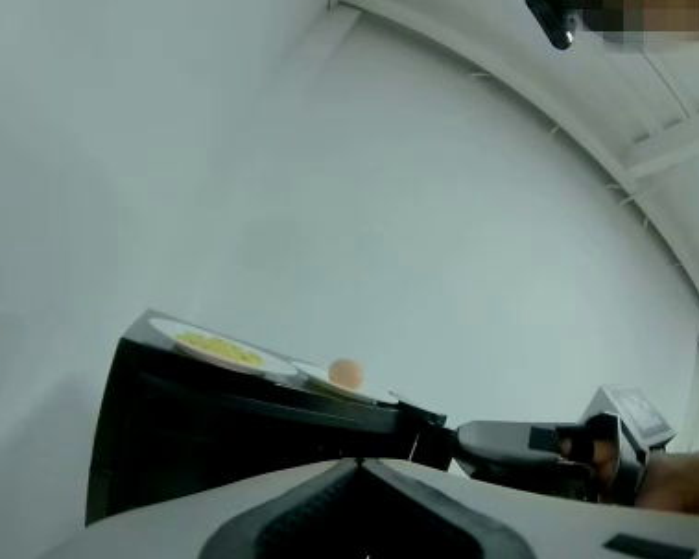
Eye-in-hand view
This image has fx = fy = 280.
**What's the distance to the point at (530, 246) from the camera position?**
I'd say 123.7 centimetres.

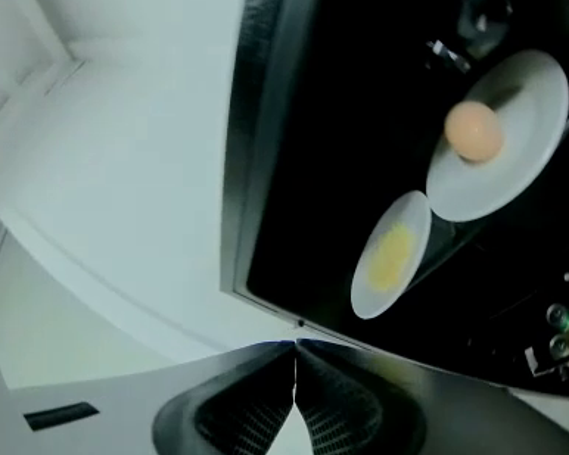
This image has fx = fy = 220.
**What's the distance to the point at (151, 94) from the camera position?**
I'd say 89.3 centimetres.

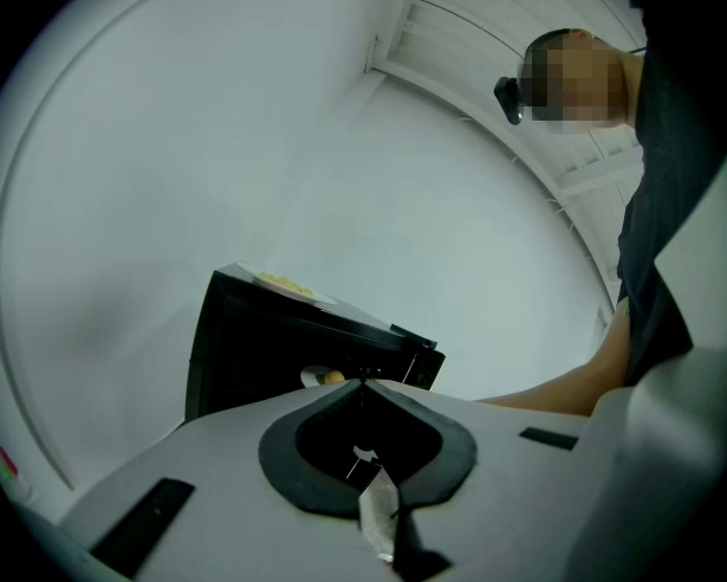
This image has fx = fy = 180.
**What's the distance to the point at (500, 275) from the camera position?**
I'd say 112.4 centimetres.

